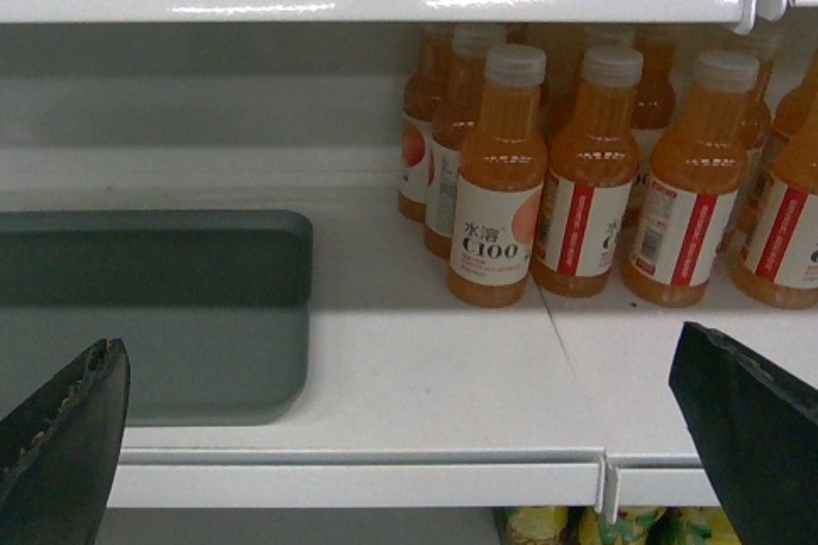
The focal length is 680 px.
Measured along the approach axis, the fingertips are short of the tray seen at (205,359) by 10.8 inches.
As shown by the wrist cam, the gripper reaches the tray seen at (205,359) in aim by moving down.
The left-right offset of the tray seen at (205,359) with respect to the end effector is 4.0 inches to the left.
